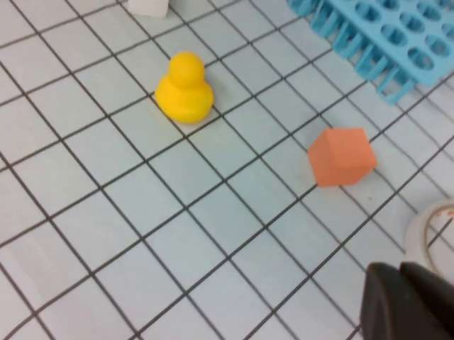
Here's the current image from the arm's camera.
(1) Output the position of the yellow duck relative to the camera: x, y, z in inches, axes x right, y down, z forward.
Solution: (-1.2, -2.5, 13.8)
